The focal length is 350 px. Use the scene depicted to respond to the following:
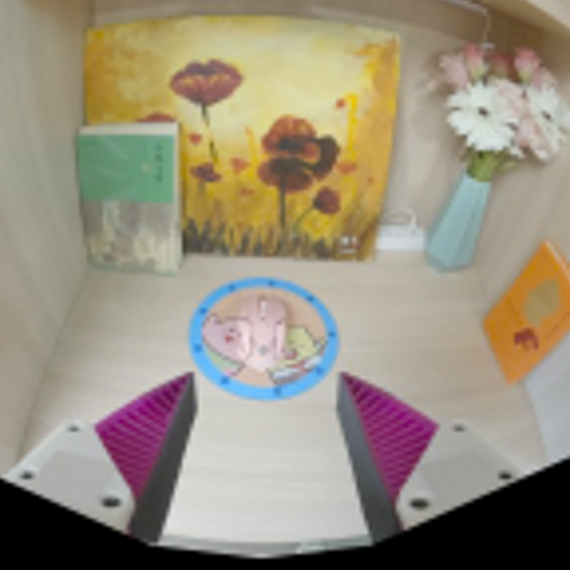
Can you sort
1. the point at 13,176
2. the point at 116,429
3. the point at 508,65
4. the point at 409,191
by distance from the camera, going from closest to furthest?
the point at 116,429, the point at 13,176, the point at 508,65, the point at 409,191

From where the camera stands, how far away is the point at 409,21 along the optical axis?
0.406 m

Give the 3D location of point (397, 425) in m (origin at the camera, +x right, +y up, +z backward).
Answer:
(0.040, -0.051, -0.111)

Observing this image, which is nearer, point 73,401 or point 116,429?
point 116,429

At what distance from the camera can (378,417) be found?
11.9 centimetres

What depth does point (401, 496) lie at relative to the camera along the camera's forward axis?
73 millimetres

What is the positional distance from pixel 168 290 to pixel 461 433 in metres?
0.511

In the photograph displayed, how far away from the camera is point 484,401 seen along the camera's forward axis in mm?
441

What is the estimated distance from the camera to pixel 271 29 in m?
0.389

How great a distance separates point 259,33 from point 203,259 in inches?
15.17

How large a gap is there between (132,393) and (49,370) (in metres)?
0.139

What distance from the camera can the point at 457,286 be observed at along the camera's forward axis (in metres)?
0.609

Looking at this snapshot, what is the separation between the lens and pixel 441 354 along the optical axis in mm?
502

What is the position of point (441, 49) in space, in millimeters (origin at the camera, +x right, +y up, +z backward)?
(274, 382, -436)

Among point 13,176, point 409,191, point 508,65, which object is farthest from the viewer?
point 409,191

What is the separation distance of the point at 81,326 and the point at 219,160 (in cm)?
34.0

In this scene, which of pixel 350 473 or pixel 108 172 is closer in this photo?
pixel 350 473

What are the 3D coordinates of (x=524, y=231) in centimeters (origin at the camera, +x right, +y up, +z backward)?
(41.0, 7.6, -48.0)

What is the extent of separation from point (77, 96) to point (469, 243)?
0.707m

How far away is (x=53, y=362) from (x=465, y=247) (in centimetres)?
70.1

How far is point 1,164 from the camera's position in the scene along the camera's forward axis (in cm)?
27.5

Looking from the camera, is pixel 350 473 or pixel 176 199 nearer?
pixel 350 473

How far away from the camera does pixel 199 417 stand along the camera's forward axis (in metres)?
0.405
